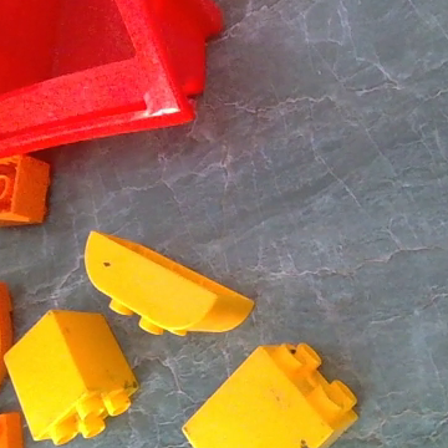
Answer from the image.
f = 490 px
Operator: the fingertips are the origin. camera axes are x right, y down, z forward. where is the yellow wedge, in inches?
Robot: (-0.7, -0.4, 3.0)
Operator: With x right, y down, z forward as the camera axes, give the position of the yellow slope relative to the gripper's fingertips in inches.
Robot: (-2.1, 1.0, 3.5)
